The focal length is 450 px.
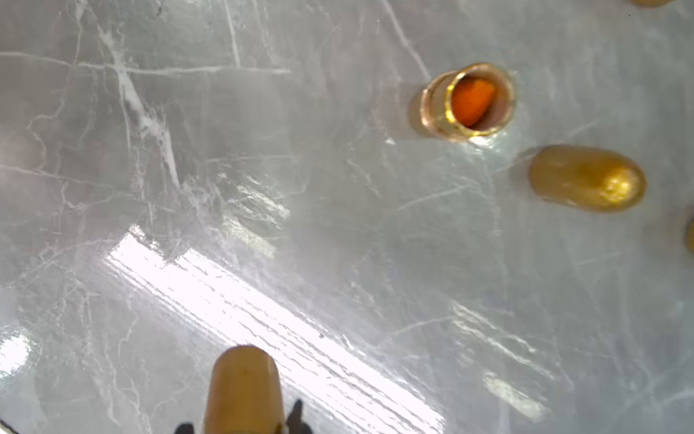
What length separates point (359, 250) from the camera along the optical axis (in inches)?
7.21

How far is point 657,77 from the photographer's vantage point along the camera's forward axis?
175 mm

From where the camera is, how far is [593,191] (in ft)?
0.48

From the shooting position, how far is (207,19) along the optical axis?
16.8 cm

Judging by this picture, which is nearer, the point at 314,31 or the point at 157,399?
the point at 314,31

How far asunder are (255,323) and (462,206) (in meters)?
0.09

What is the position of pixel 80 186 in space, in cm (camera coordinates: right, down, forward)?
(-11.8, -1.3, 17.8)

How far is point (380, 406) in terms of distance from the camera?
193 mm

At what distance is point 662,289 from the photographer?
18.6 cm

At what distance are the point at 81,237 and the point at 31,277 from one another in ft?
0.11

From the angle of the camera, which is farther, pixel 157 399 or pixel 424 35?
pixel 157 399

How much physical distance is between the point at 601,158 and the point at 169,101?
0.485 feet

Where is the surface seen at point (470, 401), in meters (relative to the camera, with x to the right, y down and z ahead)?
(0.044, 0.065, 0.192)

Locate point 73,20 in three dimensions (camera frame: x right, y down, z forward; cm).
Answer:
(-11.6, -7.8, 16.7)

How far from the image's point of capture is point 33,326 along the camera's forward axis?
18.8cm

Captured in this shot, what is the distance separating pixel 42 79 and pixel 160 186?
7.0cm

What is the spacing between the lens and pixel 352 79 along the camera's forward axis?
0.17 metres

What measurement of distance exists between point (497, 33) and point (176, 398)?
0.19m

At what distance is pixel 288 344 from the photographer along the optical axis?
18.9cm

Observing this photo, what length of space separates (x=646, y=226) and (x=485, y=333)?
0.06 meters
